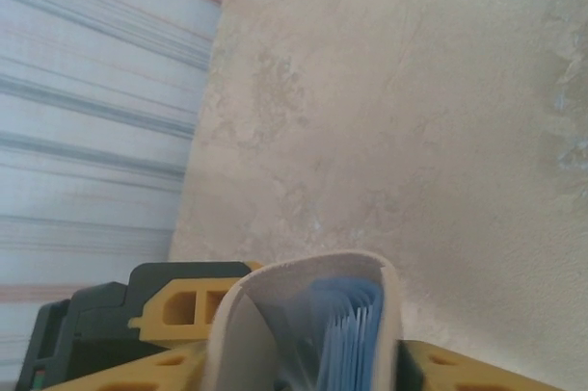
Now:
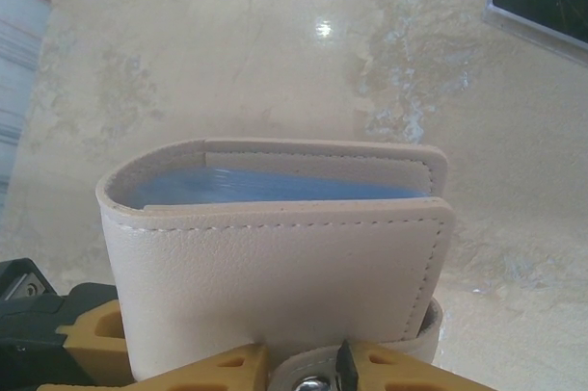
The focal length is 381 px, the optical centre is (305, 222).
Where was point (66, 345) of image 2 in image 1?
moved
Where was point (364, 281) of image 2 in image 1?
moved
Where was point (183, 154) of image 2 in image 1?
moved
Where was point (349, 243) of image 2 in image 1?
moved
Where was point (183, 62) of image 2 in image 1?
[332, 64]
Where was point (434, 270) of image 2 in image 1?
moved
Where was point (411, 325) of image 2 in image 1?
moved
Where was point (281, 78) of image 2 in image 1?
[442, 85]
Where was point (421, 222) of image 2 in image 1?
moved
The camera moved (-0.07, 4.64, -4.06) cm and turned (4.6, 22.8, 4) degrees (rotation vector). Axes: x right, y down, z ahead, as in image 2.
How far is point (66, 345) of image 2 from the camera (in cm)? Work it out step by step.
Match in image 1: it moved, so can't triangulate
Estimated depth ≈ 10.6 cm
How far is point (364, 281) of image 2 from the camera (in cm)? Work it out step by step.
Match in image 1: it moved, so can't triangulate
Estimated depth ≈ 7.7 cm
